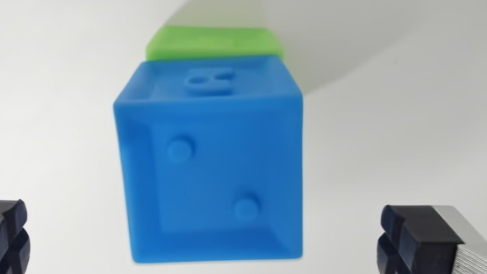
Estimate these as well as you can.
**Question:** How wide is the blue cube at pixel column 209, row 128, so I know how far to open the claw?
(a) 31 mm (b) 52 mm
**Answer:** (b)

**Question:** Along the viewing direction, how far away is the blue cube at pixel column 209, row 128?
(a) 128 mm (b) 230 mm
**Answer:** (a)

